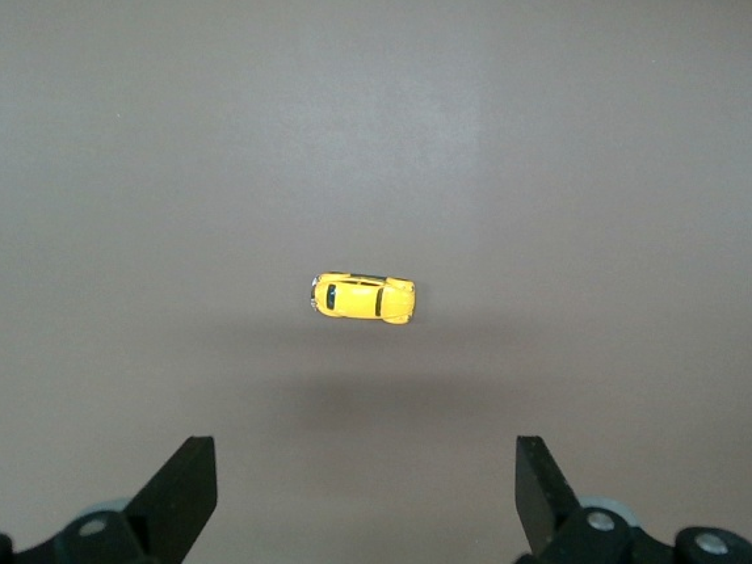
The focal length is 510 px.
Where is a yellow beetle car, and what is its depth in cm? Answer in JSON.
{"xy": [356, 295], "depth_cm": 51.7}
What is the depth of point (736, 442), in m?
0.57
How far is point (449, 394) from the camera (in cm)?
56.3
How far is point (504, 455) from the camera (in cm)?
56.9
